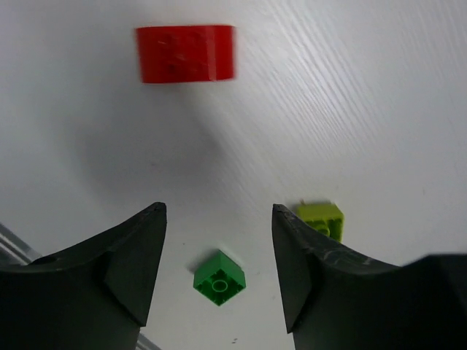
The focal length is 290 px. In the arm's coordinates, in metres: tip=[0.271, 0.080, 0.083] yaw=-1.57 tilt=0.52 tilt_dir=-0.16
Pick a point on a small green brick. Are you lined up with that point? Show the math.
Small green brick: at (220, 278)
Where the gripper would land: (212, 164)
Gap right in the image ≈ 0.003 m
Gap up in the image ≈ -0.093 m
Image right, in the arm's axes = (cos(yaw), sin(yaw)) = (cos(-1.57), sin(-1.57)) = (0.001, -1.000)
Image up, in the arm's axes = (-sin(yaw), cos(yaw)) = (1.000, 0.001)
Move = gap right × image right + gap up × image up = 0.003 × (0.001, -1.000) + (-0.093) × (1.000, 0.001) = (-0.093, -0.003) m
Target = tip + move = (0.271, 0.080) + (-0.093, -0.003) = (0.178, 0.077) m
Distance to move = √((-0.093)² + (-0.003)²) = 0.093 m
Lined up (within 0.02 m)? 0.093 ≥ 0.02, so no
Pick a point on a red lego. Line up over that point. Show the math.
Red lego: at (185, 54)
Where the gripper would land: (212, 164)
Gap right in the image ≈ -0.015 m
Gap up in the image ≈ 0.077 m
Image right, in the arm's axes = (cos(yaw), sin(yaw)) = (cos(-1.57), sin(-1.57)) = (0.001, -1.000)
Image up, in the arm's axes = (-sin(yaw), cos(yaw)) = (1.000, 0.001)
Move = gap right × image right + gap up × image up = -0.015 × (0.001, -1.000) + 0.077 × (1.000, 0.001) = (0.077, 0.015) m
Target = tip + move = (0.271, 0.080) + (0.077, 0.015) = (0.348, 0.095) m
Distance to move = √(0.077² + 0.015²) = 0.078 m
Lined up before moving (within 0.02 m)? 0.078 ≥ 0.02, so no
